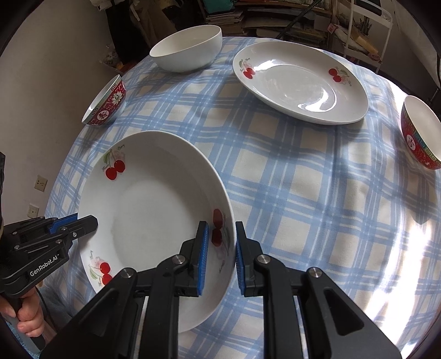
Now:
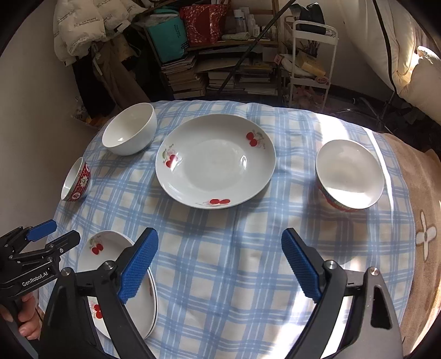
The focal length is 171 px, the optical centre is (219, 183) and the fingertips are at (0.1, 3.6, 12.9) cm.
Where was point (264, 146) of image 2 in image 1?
[350, 83]
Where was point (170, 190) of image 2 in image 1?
[259, 94]
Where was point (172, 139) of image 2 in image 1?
[247, 54]
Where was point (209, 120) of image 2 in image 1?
[288, 47]
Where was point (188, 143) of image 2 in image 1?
[265, 62]
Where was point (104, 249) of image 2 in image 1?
[126, 170]
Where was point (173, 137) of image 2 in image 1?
[248, 52]
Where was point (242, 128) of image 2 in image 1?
[323, 62]
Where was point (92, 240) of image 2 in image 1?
[108, 155]
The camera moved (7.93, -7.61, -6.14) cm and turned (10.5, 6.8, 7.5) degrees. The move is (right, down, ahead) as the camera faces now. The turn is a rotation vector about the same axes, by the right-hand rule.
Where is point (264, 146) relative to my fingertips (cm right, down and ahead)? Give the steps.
Match in image 1: (350, 83)
Lens distortion: too large to triangulate
Depth ≈ 27.2 cm
Right of the camera ≈ 7.5 cm
Down from the camera ≈ -6.2 cm
Offset = (right, down, depth) - fingertips = (7.5, -6.2, 27.2) - (0.1, 3.6, 12.9) = (7.4, -9.8, 14.3) cm
Between the fingers? no
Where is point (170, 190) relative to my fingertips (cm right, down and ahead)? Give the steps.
Match in image 1: (259, 94)
Lens distortion: too large to triangulate
Depth ≈ 23.5 cm
Right of the camera ≈ -7.0 cm
Down from the camera ≈ 1.1 cm
Offset = (right, down, depth) - fingertips = (-7.0, 1.1, 23.5) - (0.1, 3.6, 12.9) = (-7.1, -2.5, 10.6) cm
Between the fingers? no
